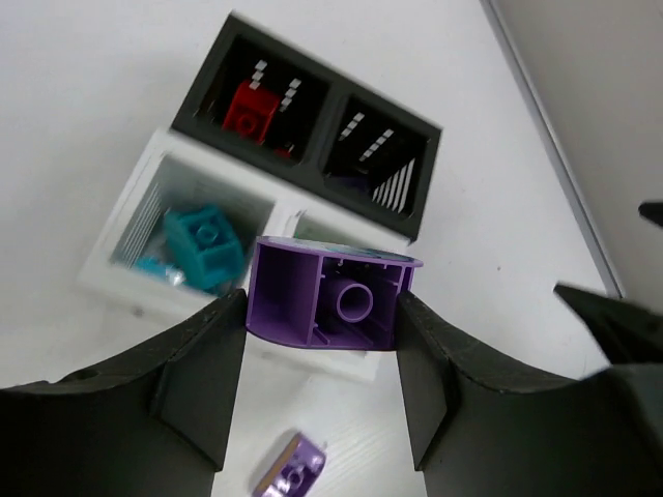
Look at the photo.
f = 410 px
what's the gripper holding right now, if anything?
it's holding a purple lego brick between its two black fingers.
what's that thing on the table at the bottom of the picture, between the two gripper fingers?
a small purple lego brick
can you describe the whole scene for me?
a gripper with black fingers is over a white surface with a black two-part bin and a white two-part bin sitting side by side. there are red pieces in the black bin and teal ones in the white bin. one purple brick is between the fingers and another is lying on the surface near the bottom.
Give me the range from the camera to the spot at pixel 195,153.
It's 10.0 inches away.
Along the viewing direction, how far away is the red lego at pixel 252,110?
The red lego at pixel 252,110 sits about 12.6 inches away.
